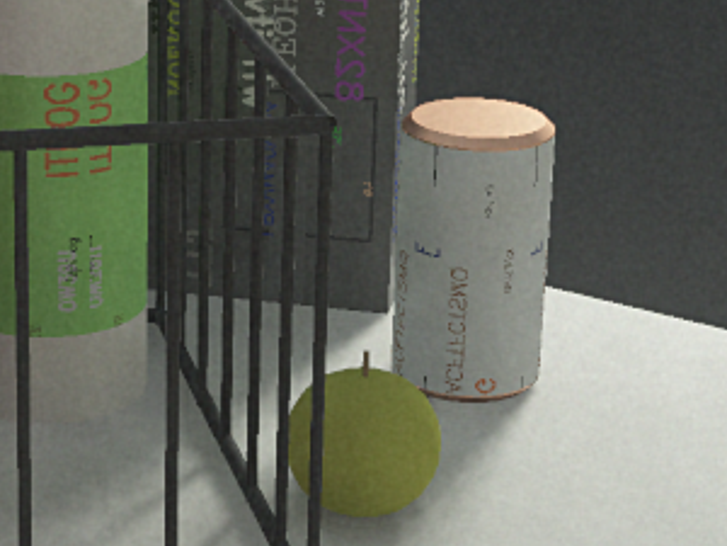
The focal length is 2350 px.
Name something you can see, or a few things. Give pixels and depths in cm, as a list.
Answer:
- can (471,248): 101.3 cm
- bottle (44,64): 94.7 cm

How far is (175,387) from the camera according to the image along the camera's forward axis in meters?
0.807

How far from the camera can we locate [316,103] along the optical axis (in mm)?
801

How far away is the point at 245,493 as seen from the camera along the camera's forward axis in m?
0.936

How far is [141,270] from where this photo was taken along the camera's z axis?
1014 millimetres

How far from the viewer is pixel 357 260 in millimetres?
1130

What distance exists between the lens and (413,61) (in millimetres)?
1140
